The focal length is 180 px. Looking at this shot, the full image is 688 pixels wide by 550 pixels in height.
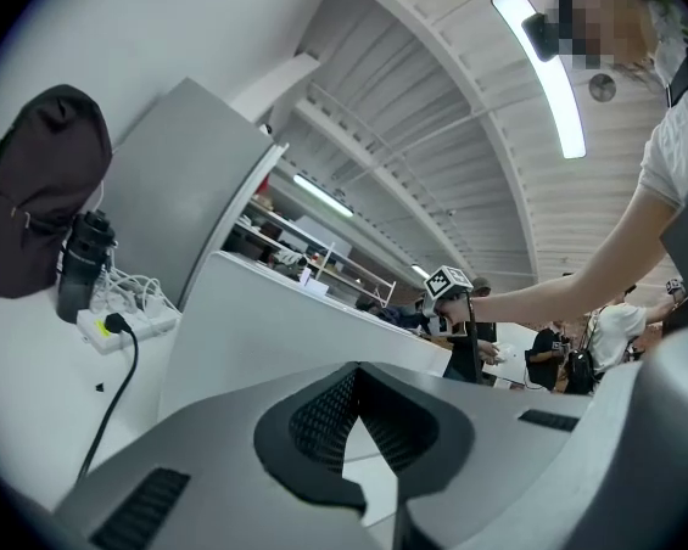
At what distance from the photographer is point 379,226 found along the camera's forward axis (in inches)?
166.49

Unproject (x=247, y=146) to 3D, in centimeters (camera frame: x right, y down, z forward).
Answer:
(-39.7, -51.2, 60.9)

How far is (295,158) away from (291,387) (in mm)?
3756

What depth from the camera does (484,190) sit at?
1.86 m

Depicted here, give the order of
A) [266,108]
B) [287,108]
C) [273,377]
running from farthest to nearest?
[287,108] → [266,108] → [273,377]

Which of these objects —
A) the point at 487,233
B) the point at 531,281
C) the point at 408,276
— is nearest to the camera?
the point at 487,233

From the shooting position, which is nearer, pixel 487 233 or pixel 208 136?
pixel 208 136

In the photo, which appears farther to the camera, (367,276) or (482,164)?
(367,276)

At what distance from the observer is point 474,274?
13.104ft

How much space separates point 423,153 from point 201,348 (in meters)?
2.55

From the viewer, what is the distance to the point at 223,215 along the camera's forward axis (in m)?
0.62

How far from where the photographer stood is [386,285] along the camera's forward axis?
14.377 feet

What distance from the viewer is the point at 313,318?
0.19m

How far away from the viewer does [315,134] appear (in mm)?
2247

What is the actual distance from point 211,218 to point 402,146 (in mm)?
2245

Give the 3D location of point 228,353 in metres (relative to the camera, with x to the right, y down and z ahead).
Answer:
(-0.112, 0.076, 0.157)

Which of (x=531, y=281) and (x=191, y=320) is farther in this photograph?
(x=531, y=281)

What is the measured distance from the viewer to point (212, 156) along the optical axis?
543 millimetres

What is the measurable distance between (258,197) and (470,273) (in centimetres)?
484.0

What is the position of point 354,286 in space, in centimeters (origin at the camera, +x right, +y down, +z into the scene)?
(24.1, 25.9, 406.8)

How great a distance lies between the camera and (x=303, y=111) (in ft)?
5.65

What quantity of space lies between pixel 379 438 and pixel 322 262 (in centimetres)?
365.5

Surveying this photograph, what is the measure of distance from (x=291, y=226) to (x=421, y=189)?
2267 mm
